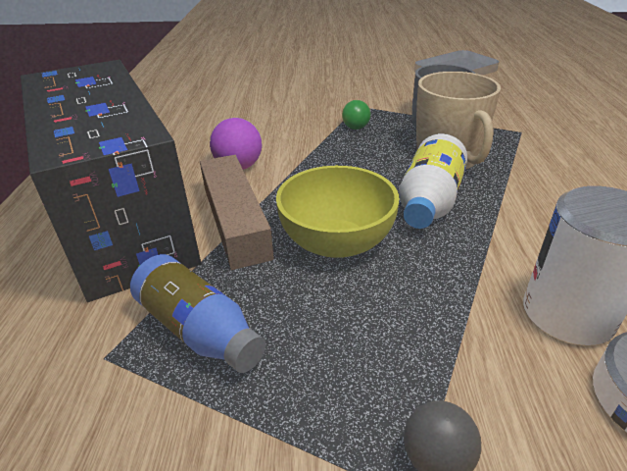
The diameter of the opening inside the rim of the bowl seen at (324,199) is 11.2 cm.
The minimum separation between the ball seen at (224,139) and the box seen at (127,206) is 7.1 cm.
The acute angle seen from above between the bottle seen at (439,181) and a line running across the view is 68°.
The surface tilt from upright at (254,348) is 0°.
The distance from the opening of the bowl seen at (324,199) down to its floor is 5.1 cm.
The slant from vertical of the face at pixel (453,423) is 81°.
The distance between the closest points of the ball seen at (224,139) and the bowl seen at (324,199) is 11.0 cm.
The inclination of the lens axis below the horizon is 37°.
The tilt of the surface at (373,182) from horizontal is 86°.
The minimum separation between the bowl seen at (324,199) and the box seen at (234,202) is 1.2 cm.
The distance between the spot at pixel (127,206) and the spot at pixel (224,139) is 20.5 cm.
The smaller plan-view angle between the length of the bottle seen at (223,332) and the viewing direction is 47°.
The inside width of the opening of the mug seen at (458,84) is 9.0 cm.
